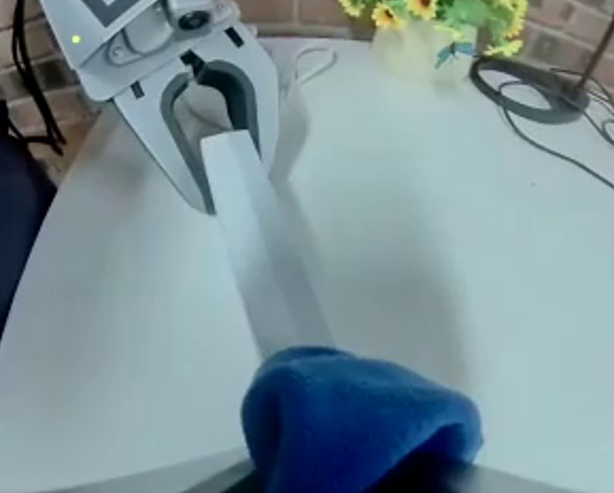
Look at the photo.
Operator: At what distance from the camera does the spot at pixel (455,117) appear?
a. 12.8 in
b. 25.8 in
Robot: a.
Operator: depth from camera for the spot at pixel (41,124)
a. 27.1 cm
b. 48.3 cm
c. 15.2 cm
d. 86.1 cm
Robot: b.
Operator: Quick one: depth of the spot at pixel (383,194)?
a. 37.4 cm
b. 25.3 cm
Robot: b.
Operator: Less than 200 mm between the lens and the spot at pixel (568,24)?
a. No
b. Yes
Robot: a.
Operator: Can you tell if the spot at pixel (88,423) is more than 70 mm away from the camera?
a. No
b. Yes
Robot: b.
